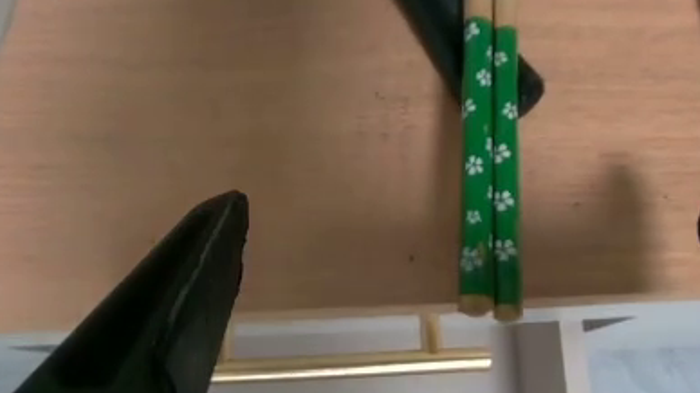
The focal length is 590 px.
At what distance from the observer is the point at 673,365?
885 mm

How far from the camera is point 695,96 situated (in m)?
0.159

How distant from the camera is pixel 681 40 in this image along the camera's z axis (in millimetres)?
164

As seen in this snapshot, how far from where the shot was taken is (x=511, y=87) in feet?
0.490

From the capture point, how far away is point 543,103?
15.9cm

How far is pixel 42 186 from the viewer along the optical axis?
162 mm
